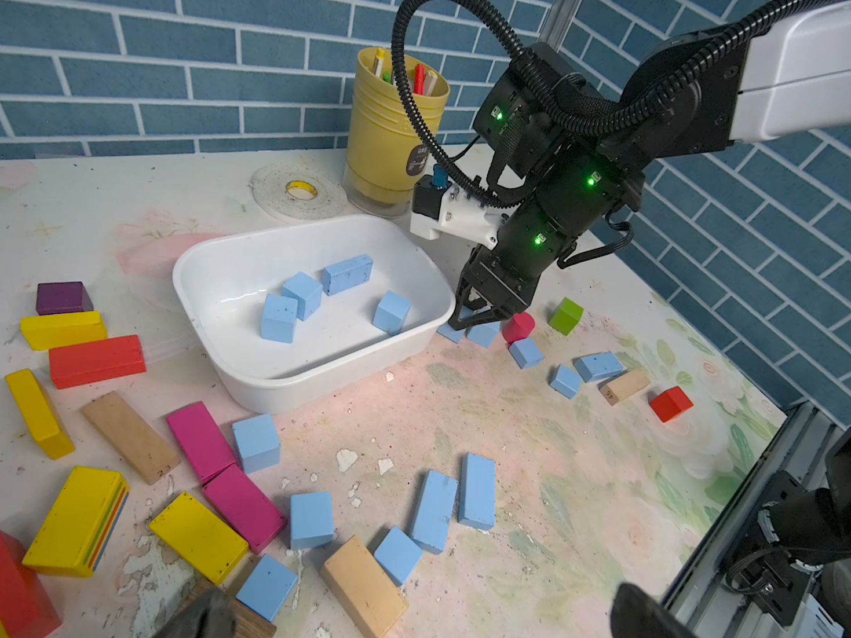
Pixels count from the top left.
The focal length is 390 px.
How deep is the magenta block seen at (205, 447) relative to the fingertips, in the gripper's pointing direction? A rough figure will do.
=> 18 centimeters
Is the TCP nearer the tan block seen at (368, 594) or the red block seen at (12, 585)?
=> The tan block
Side of the magenta block seen at (205, 447) with respect to the end effector: left or right?
=> Left
